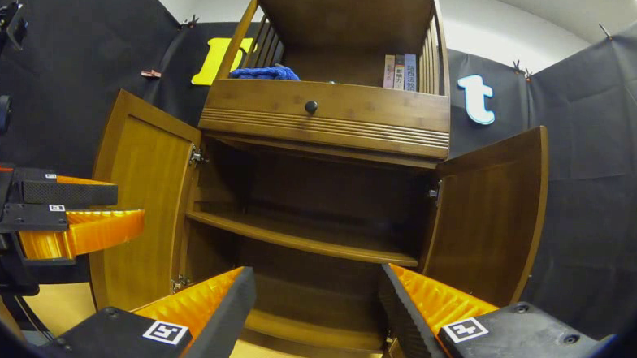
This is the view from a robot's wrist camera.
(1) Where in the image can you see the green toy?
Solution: Not found
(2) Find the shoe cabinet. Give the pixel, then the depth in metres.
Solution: (x=321, y=178), 0.851 m
